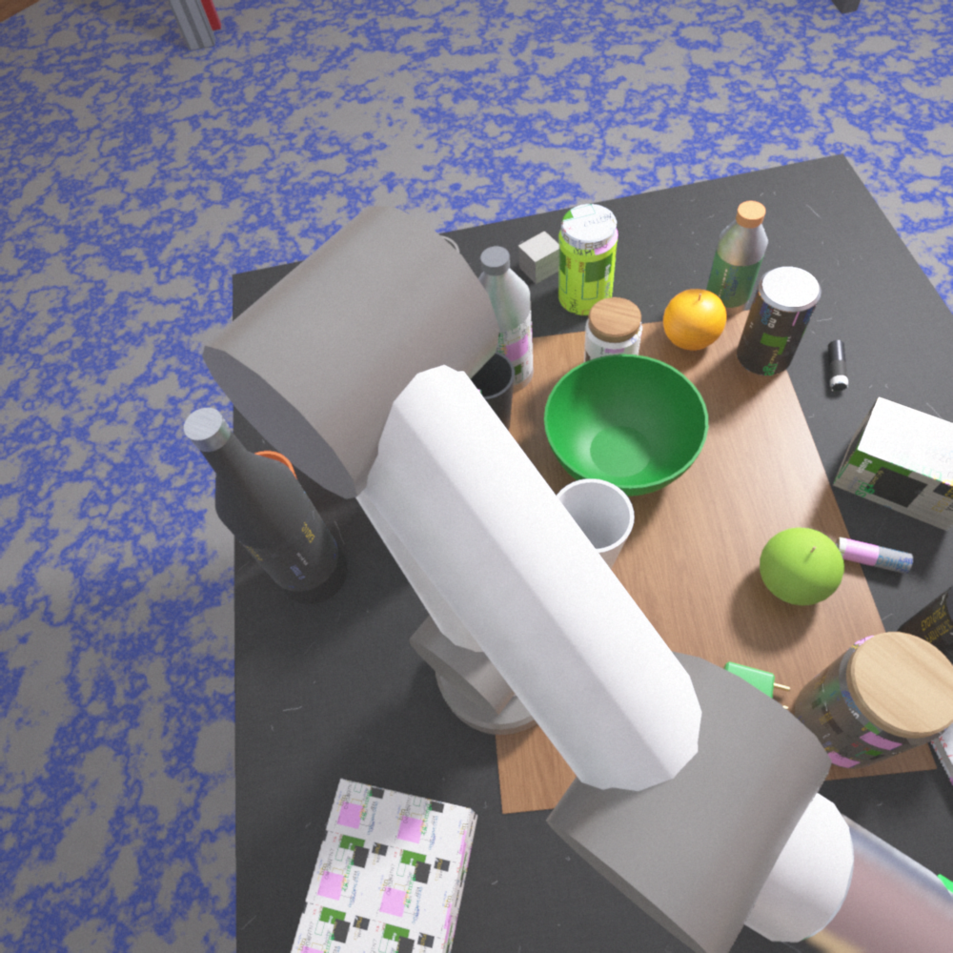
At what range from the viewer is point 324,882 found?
61.2 centimetres

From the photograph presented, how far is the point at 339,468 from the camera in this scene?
0.328 meters

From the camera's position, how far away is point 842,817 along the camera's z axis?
0.375 meters

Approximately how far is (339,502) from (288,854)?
1.216ft

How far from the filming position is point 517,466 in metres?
0.343

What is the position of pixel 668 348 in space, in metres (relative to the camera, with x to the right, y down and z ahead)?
(0.245, -0.163, 0.930)

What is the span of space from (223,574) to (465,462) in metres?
1.448

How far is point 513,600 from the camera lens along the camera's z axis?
0.331 meters

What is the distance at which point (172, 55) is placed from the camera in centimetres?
273.4

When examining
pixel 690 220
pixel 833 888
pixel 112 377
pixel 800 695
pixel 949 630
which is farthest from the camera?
pixel 112 377

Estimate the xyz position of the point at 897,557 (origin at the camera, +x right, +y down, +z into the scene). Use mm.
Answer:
(429, 83, 745)

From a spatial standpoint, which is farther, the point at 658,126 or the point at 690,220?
the point at 658,126

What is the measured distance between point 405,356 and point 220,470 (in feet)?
1.069

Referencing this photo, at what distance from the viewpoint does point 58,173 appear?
243.9 centimetres

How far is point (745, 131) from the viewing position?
2.221 m

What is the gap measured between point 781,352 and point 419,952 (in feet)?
2.340

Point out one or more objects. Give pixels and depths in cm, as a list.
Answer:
- bottle [739,258]: 86.4 cm
